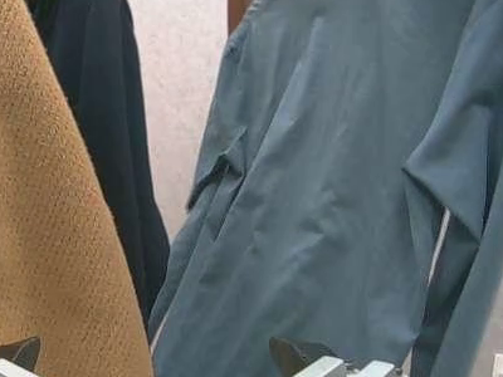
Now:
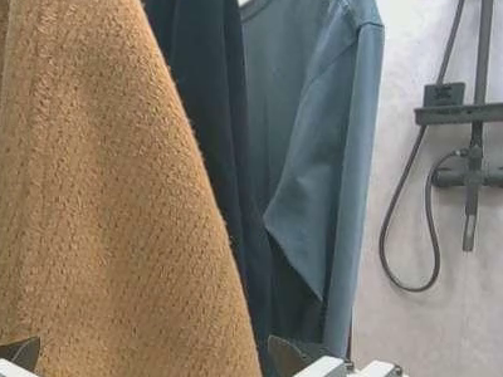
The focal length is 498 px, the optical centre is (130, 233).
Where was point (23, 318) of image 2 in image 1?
out of view
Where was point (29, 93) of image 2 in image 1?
out of view
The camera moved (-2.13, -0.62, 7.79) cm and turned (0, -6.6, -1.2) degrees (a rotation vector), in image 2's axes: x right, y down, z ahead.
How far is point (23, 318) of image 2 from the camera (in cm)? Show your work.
Same point in image 1: out of view, so can't triangulate
Estimated depth ≈ 22.0 cm
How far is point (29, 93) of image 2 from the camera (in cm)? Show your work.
Same point in image 1: out of view, so can't triangulate
Estimated depth ≈ 21.3 cm
